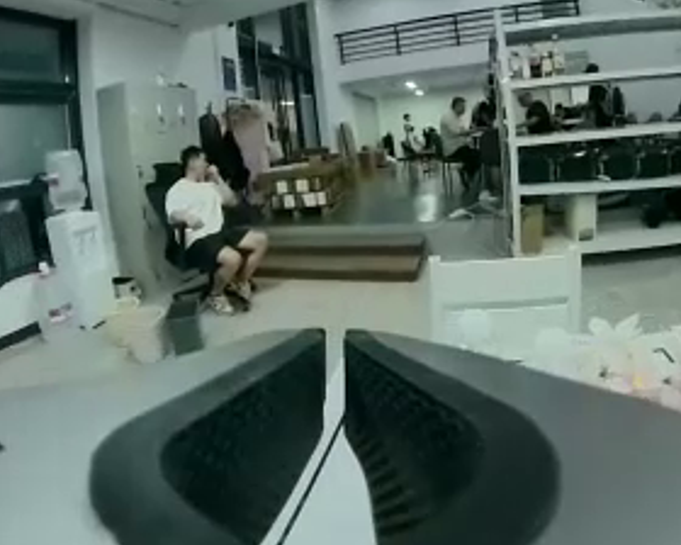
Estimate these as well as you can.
### Tell me which of the point at (577, 166) and the point at (297, 276) sits nearer to the lens.
point at (577, 166)

### Between the point at (404, 300) and the point at (577, 166), what's the distance in centimeters?
164

### What is the depth value of the point at (604, 234) in centimeters?
260

### How far back from the lens is the point at (66, 161) in centimeters?
214

### What depth does the camera see the point at (404, 300) at in centimeters?
263

### What's the distance to the point at (657, 149) from the camera position in centimeters?
220

### I'd like to know the distance between the point at (66, 161) and the point at (297, 276). (in centimeters)
205

### From the camera's point of view, is the point at (30, 295) more than 100 cm away?
yes

